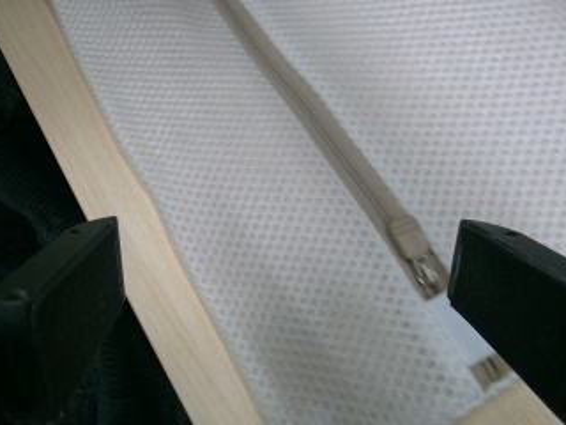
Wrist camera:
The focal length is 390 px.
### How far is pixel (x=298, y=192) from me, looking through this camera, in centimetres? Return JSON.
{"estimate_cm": 16.0}

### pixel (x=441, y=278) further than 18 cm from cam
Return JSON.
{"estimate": false}

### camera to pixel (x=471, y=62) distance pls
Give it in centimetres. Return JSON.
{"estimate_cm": 16.7}

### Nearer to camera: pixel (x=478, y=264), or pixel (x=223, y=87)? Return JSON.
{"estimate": "pixel (x=478, y=264)"}

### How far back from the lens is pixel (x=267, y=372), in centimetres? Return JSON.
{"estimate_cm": 14.5}

